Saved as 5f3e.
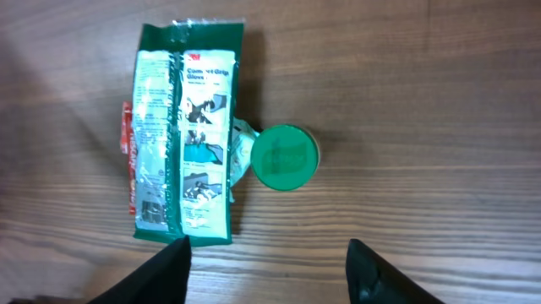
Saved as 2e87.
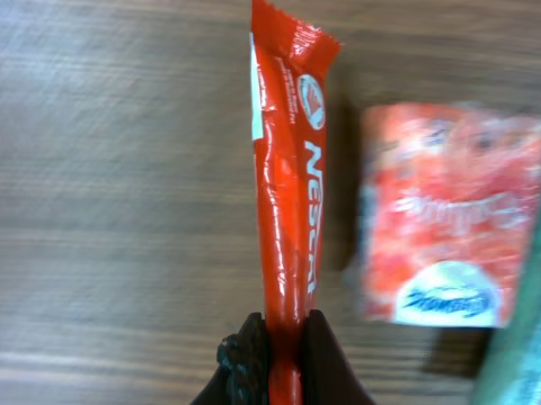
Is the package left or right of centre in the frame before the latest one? left
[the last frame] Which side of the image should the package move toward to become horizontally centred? left
